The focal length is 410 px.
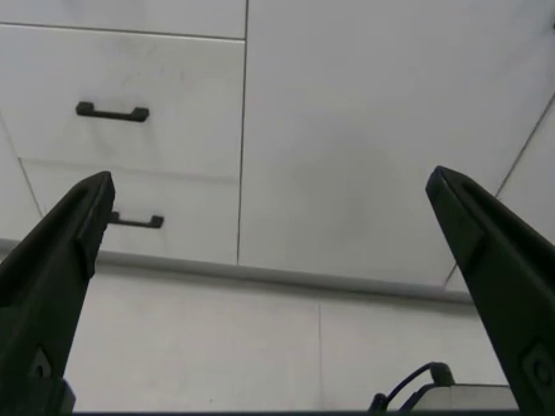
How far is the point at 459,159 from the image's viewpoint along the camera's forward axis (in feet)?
2.00

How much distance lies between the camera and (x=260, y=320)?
0.81 meters

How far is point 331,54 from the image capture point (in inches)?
20.43

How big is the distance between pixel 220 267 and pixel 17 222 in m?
0.40

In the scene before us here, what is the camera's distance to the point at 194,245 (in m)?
0.75

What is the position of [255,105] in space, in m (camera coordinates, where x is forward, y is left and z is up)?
(0.566, 0.032, 0.140)

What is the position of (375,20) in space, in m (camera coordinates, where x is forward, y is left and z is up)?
(0.493, -0.112, 0.218)

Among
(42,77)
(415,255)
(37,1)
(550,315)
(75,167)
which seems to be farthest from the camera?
(415,255)

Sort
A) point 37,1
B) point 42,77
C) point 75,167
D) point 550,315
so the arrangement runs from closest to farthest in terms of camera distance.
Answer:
1. point 550,315
2. point 37,1
3. point 42,77
4. point 75,167

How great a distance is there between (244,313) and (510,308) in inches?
29.72

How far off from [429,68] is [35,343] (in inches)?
21.48

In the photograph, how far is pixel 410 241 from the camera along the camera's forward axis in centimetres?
71.7

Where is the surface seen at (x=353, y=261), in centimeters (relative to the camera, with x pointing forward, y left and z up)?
(75.5, -13.4, -9.7)

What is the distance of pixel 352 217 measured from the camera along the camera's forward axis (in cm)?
68.8

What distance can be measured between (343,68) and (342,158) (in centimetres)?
13.5

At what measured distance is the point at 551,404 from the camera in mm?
83

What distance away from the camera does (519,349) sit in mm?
94

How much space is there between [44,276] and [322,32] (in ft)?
1.60

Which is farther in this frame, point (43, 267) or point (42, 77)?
point (42, 77)

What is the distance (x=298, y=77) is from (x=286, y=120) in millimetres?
64

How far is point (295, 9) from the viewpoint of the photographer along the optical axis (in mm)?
487

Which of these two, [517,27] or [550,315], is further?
[517,27]
